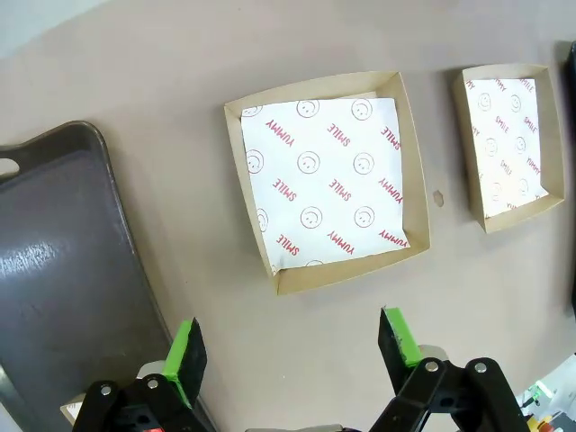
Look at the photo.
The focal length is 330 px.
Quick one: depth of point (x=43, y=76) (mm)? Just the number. 206
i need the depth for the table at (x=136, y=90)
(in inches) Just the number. 8.7
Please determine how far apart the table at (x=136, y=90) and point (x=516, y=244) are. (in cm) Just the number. 39.5
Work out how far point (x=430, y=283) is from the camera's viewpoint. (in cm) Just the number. 28.7
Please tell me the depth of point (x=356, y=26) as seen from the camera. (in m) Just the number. 0.231
